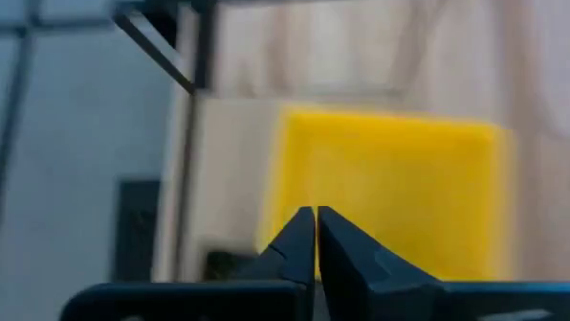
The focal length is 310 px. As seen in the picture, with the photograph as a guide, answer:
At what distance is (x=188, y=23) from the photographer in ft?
1.29

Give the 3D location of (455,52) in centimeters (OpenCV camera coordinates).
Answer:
(18.8, -11.9, 34.1)

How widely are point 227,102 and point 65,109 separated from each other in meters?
1.56

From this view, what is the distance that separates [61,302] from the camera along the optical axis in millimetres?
1302

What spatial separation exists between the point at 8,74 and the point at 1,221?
2.532 ft

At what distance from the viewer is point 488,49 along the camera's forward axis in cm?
33.5

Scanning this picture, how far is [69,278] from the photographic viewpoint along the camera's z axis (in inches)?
51.86

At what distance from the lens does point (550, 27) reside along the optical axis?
0.33 meters

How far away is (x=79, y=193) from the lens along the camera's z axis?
1.39m

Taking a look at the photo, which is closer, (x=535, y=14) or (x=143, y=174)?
(x=535, y=14)

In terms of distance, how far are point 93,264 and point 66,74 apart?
37.36 inches

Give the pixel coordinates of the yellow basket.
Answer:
(388, 192)

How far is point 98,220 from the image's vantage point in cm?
134.5

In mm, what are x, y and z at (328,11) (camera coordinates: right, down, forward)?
(53, -180, 377)

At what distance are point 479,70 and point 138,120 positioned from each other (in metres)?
1.39

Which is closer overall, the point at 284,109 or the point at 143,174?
the point at 284,109

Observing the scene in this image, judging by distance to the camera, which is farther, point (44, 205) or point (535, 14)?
point (44, 205)

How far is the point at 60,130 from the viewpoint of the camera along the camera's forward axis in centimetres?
148.0
